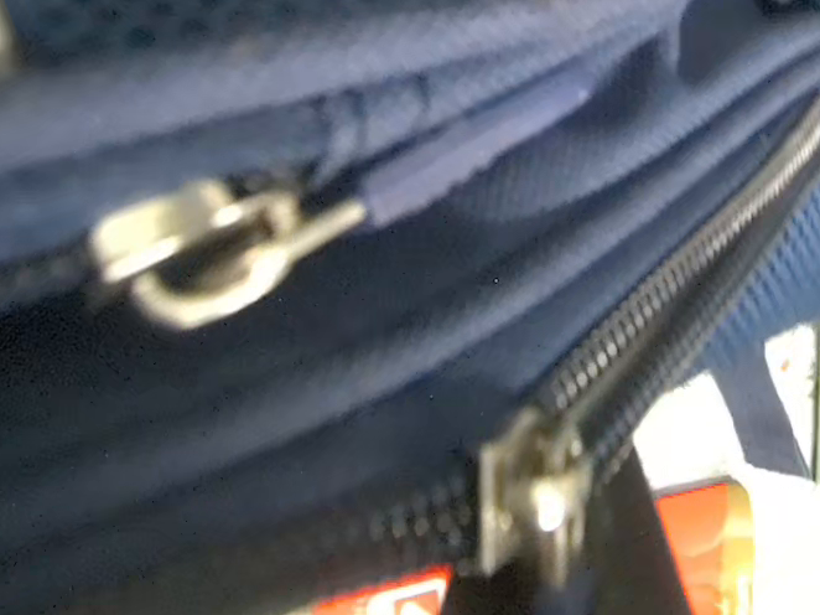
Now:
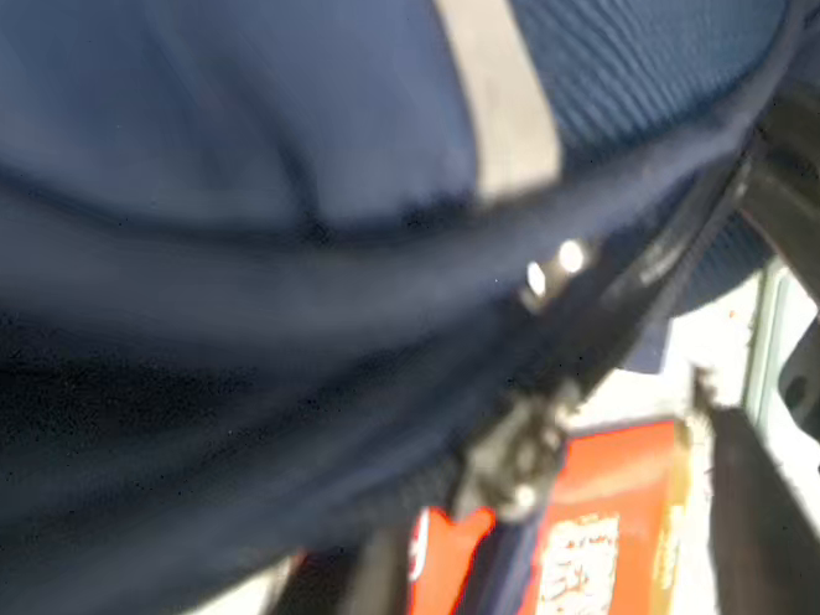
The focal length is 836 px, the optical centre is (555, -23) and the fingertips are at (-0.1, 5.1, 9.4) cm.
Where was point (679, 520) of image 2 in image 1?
[750, 588]
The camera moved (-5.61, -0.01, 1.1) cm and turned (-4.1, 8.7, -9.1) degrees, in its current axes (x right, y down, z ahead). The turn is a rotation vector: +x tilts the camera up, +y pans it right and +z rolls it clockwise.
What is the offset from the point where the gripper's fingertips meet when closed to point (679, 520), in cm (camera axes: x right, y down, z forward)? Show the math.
Same point in image 1: (750, 588)
Lens distortion: small
Corrected for the turn = (750, 588) rotated by (4.1, -8.7, 9.1) degrees = (527, 505)
Parallax in x = 527 - 679 = -152 px
Pixels from centre = 527 - 555 = -28 px
Depth = (focal length * move right - pixels from centre * move ahead) / parallax = (836 * (-5.61) - (-28) * 1.1) / (-152) = (-4689.96 - (-30.8)) / (-152) = -4659.16 / (-152) = 30.7 cm
Right of the camera: about 4.5 cm
Down from the camera: about 18.6 cm
Offset = (right, down, depth) - fingertips = (4.5, 18.6, 30.7) - (-0.1, 5.1, 9.4) = (4.6, 13.5, 21.3) cm
If I closed now, would that point be between the fingertips? no
